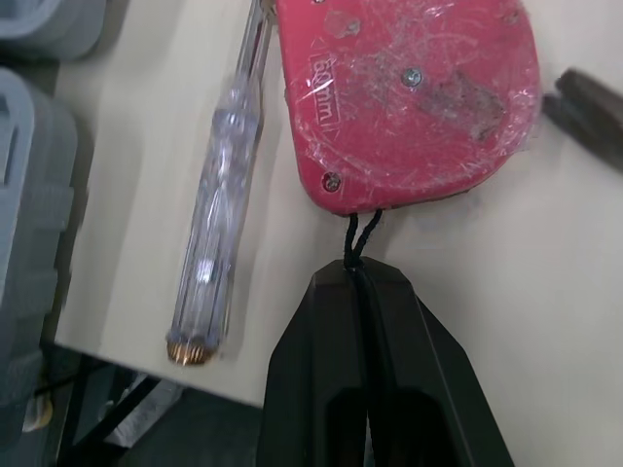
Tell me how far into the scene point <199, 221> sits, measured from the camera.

11 centimetres

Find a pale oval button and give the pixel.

not in the image

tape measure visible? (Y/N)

Y

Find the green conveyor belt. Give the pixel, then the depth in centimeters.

not in view

